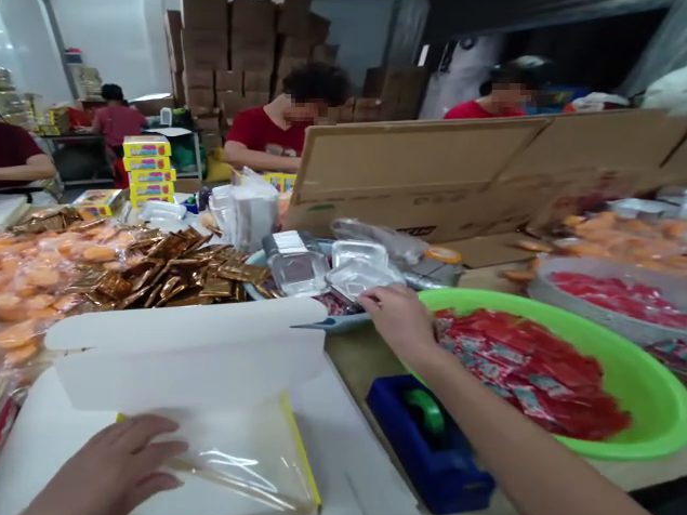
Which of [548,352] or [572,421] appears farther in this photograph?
[548,352]

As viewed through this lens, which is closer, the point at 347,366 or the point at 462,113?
the point at 347,366

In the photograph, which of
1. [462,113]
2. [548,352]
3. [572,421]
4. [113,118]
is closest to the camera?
[572,421]

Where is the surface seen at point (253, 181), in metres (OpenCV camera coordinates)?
(-0.194, -0.223, 0.704)

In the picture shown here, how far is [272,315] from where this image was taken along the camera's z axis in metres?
0.329

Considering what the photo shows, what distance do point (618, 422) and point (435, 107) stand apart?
9.388m

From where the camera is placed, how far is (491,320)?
642mm

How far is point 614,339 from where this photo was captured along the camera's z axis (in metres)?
0.604

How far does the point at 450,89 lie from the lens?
7105 mm

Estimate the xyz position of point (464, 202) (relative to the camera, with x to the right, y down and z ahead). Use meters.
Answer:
(0.249, -0.163, 0.844)

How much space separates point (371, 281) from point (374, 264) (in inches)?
1.75

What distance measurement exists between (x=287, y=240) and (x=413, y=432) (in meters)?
0.385

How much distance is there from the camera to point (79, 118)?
2.706 metres

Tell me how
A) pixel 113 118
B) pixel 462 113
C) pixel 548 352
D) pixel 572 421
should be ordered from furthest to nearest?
pixel 113 118 > pixel 462 113 > pixel 548 352 > pixel 572 421

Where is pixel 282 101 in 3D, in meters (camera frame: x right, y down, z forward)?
(-0.224, -0.779, 1.211)

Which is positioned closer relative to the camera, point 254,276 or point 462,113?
point 254,276

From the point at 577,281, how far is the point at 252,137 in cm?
107.0

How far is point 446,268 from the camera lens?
0.740m

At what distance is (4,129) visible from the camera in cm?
86.2

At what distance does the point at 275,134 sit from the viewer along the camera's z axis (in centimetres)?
123.0

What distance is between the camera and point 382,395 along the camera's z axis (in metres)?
0.472

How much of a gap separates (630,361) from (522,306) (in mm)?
135

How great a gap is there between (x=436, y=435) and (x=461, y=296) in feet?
0.979
